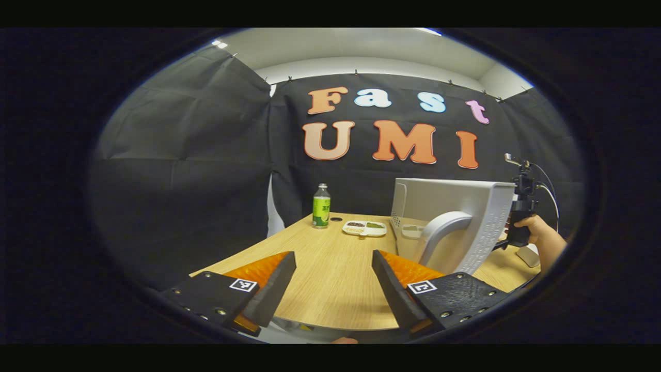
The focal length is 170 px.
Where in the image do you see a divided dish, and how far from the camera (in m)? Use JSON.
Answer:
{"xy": [364, 228], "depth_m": 0.590}

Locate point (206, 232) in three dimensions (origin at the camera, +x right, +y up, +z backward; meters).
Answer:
(-0.608, -0.242, -0.620)

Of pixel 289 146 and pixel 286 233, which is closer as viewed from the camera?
pixel 286 233

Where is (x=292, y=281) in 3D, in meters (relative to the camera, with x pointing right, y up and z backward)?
(-0.071, -0.195, -0.256)

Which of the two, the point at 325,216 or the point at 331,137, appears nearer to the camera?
the point at 325,216

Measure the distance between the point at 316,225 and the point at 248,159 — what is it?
64.4 cm

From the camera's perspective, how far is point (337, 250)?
16.49 inches

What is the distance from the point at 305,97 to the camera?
1063 millimetres

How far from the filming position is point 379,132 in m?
0.920

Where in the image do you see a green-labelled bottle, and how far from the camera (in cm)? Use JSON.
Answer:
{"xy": [321, 205], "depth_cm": 57.7}

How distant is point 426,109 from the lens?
33.72 inches

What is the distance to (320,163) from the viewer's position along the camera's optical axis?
1026 mm

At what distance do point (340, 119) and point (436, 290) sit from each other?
1.091m

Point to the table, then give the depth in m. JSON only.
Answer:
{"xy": [330, 289], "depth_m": 0.243}

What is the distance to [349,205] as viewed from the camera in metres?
1.017

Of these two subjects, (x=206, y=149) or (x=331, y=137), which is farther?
(x=331, y=137)

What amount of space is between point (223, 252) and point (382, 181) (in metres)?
1.023

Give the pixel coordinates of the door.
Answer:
[465, 227]

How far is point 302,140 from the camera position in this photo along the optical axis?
105.1cm

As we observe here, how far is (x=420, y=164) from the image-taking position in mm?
868

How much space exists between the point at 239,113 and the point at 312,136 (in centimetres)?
51.1
